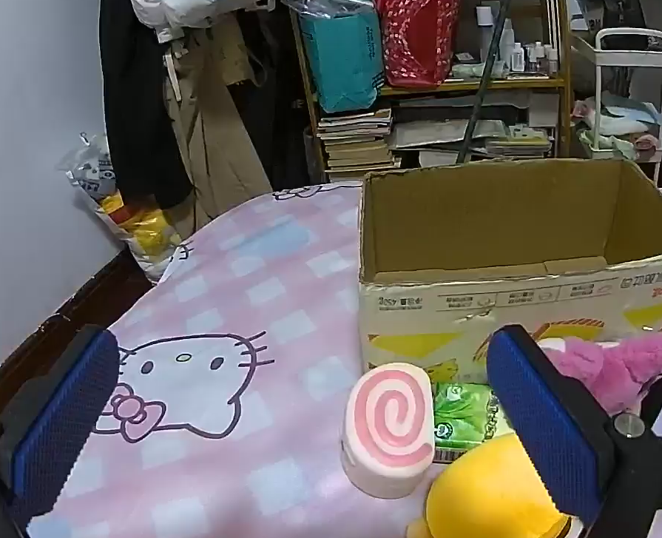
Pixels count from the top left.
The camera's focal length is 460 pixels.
| the spot at pixel [288, 442] depth value | 31 cm |
| the cardboard box at [524, 279] range from camera | 25 cm |
| the swirl-roll plush at [390, 429] depth estimate | 26 cm |
| camera depth of the spot at pixel [305, 231] | 55 cm |
| Euclidean the spot at pixel [331, 513]–the cardboard box at [524, 279] | 18 cm |
| larger camera distance the spot at pixel [130, 42] or the spot at pixel [109, 412] | The spot at pixel [130, 42] |
| the spot at pixel [107, 197] camera range | 107 cm |
